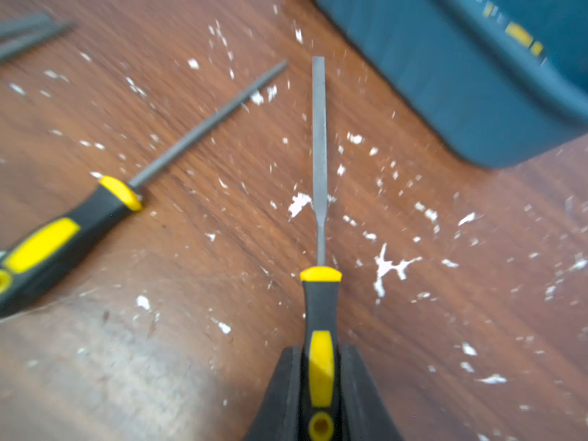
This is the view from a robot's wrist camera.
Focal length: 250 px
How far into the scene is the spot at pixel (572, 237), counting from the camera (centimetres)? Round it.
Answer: Around 18 centimetres.
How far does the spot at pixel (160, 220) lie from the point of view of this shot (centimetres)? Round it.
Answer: About 13 centimetres.
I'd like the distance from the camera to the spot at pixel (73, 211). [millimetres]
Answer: Estimated at 114 millimetres.
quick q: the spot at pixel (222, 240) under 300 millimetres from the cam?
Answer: Yep.
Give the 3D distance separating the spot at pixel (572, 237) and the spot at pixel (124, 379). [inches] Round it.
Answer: They're about 12 inches apart.
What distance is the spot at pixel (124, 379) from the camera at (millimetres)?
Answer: About 107 millimetres from the camera.
